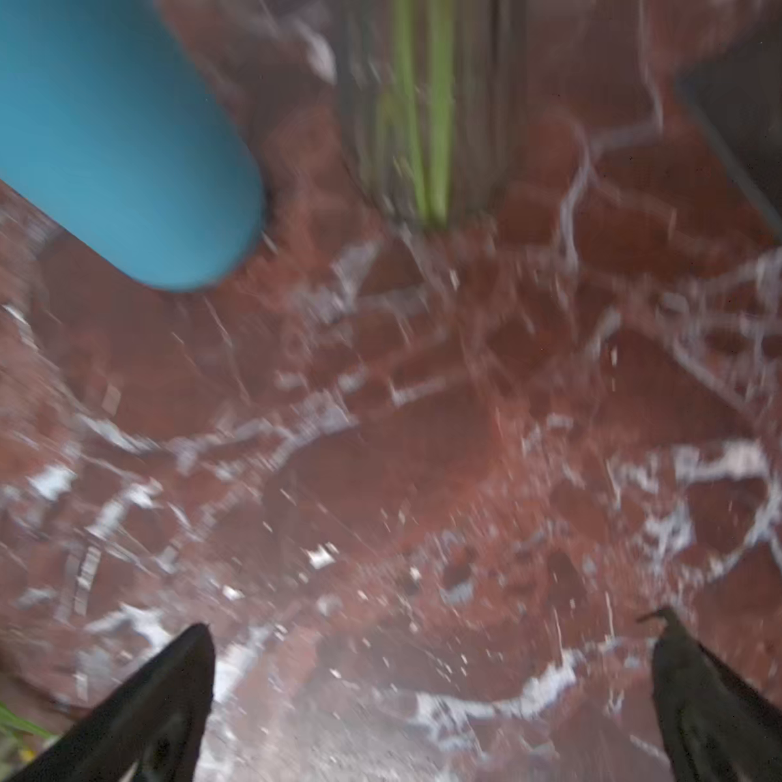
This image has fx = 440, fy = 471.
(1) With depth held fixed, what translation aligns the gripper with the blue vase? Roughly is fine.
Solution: left by 5 inches, up by 4 inches
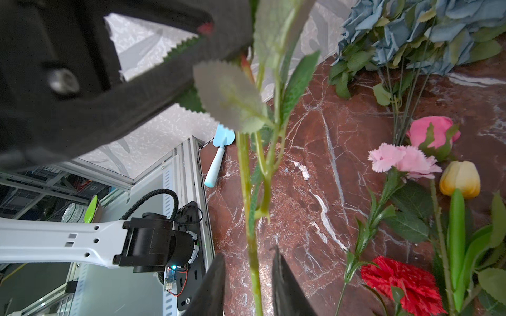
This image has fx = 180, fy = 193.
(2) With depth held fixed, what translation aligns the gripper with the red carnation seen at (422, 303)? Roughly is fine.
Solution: right by 7 inches, down by 4 inches
